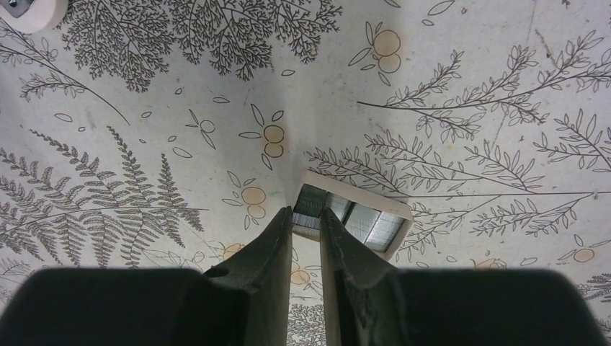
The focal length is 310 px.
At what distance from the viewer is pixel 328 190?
148 millimetres

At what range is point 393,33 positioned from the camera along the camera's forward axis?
0.390 ft

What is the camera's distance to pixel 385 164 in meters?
0.146

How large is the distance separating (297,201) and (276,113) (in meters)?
0.044

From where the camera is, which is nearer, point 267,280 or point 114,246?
point 267,280

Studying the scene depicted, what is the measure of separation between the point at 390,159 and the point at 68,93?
15.4 cm

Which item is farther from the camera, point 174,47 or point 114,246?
point 114,246

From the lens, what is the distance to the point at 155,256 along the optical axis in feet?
0.628

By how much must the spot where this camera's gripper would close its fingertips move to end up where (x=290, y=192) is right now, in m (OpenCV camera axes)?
(-0.008, -0.010, 0.009)

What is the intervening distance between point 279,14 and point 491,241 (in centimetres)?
15.0

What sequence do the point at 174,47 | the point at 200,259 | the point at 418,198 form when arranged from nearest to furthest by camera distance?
the point at 174,47
the point at 418,198
the point at 200,259

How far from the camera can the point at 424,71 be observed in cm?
12.4

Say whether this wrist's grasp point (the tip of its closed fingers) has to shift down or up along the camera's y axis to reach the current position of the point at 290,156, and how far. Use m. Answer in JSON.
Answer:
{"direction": "up", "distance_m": 0.028}

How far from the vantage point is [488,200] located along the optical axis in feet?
0.490

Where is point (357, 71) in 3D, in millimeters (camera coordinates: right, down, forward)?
(20, -43, 127)

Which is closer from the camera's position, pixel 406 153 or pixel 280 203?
pixel 406 153

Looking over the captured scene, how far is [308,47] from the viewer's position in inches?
4.90

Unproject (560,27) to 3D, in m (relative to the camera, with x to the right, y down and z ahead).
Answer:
(0.092, -0.054, 0.112)

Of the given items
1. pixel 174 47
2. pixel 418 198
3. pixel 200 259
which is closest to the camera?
pixel 174 47

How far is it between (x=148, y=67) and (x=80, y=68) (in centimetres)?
3.3

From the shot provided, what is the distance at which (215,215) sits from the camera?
0.171 m

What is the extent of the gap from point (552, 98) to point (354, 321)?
129mm

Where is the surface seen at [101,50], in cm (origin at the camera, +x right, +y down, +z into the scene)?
(-9.0, -5.5, 13.3)

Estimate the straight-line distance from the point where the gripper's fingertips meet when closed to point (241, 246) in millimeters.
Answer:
53

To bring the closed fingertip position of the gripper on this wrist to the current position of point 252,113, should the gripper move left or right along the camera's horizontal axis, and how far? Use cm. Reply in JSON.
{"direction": "left", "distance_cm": 2.4}

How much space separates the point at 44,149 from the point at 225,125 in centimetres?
10.2

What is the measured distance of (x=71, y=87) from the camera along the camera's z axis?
5.63 inches
